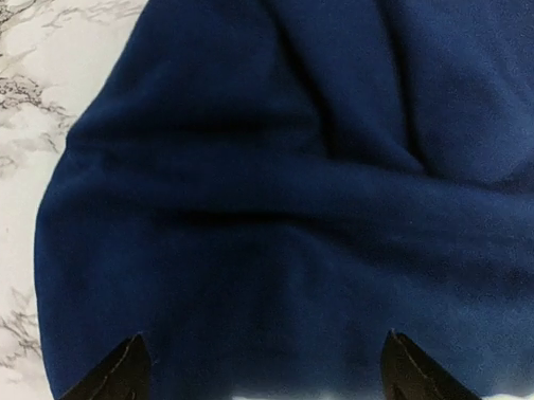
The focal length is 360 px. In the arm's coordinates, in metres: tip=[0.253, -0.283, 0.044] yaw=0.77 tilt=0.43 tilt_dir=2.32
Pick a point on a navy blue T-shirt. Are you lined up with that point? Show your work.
Navy blue T-shirt: at (330, 151)
Going straight down, the gripper lands at: (264, 312)
Gap right in the picture ≈ 0.025 m
Gap up in the picture ≈ 0.060 m
Picture right, in the arm's axes = (cos(yaw), sin(yaw)) = (cos(0.77), sin(0.77)) = (0.718, 0.696)
Picture up, in the arm's axes = (-sin(yaw), cos(yaw)) = (-0.696, 0.718)
Move = gap right × picture right + gap up × picture up = 0.025 × (0.718, 0.696) + 0.060 × (-0.696, 0.718) = (-0.024, 0.060) m
New position = tip + move = (0.253, -0.283) + (-0.024, 0.060) = (0.229, -0.223) m
Distance to move = √((-0.024)² + 0.060²) = 0.065 m
Lined up (within 0.02 m)? 0.065 ≥ 0.02, so no
